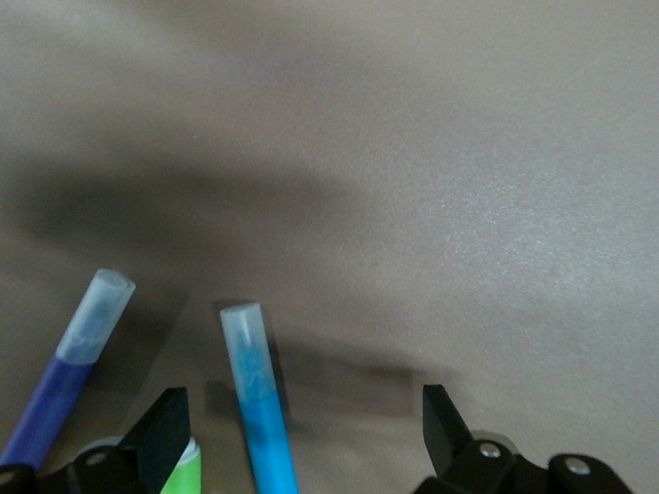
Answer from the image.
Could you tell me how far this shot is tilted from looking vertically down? Approx. 6 deg
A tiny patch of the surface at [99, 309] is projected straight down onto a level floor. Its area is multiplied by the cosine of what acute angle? Approx. 20 deg
